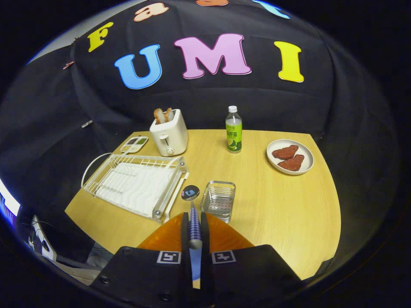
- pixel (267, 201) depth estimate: 36 centimeters
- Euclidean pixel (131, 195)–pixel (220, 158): 38 centimeters
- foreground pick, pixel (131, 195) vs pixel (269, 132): pixel (131, 195)
